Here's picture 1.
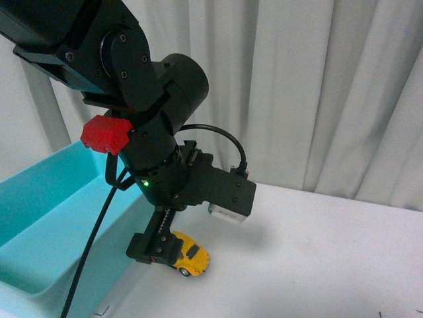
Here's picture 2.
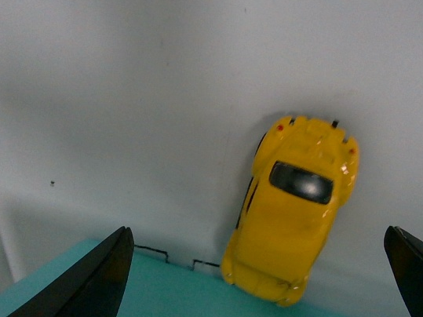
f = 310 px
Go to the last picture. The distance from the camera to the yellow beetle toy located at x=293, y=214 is 123 millimetres.
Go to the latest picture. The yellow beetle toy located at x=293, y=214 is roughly 37 millimetres across.
